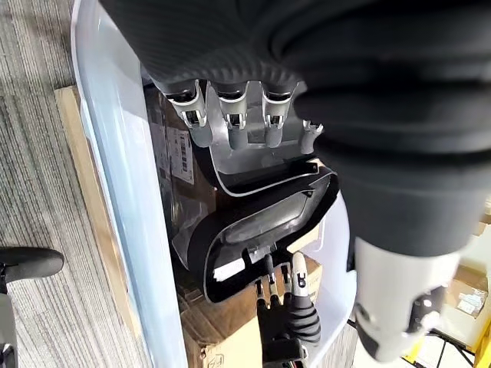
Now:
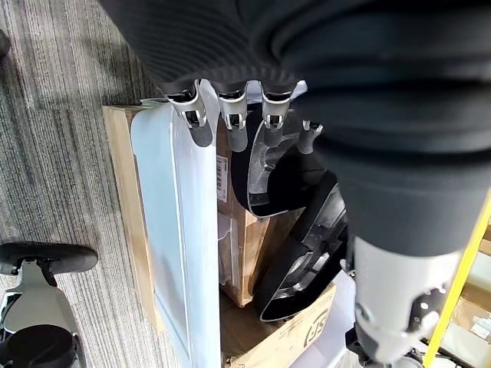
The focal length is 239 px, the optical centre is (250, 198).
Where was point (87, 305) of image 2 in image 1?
[56, 313]
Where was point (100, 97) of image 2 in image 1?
[51, 81]
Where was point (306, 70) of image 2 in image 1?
on the gripper
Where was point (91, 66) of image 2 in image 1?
[39, 46]
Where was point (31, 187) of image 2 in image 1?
out of view
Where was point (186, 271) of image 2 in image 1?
[129, 249]
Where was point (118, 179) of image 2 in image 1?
[78, 171]
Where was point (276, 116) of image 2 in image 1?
on the gripper
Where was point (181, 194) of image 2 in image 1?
[105, 146]
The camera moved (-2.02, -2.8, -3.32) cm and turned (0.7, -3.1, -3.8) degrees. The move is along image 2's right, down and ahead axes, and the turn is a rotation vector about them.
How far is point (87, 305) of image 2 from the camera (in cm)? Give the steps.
In image 1: (56, 313)
Lens distortion: small
With the camera's turn undone = (56, 313) rotated by (-0.7, 3.1, 3.8) degrees = (69, 299)
Shift in x = 69 - 87 = -18 px
Pixels from centre = 69 - 250 = -181 px
Depth = (focal length * move right - pixels from centre * move ahead) / shift = (239 * (-2.02) - (-181) * (-3.32)) / (-18) = (-482.78 - 600.92) / (-18) = -1083.7 / (-18) = 60.2 cm
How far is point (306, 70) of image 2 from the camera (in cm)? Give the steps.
In image 1: it moves with the camera, so can't triangulate
Estimated depth: about 5.5 cm
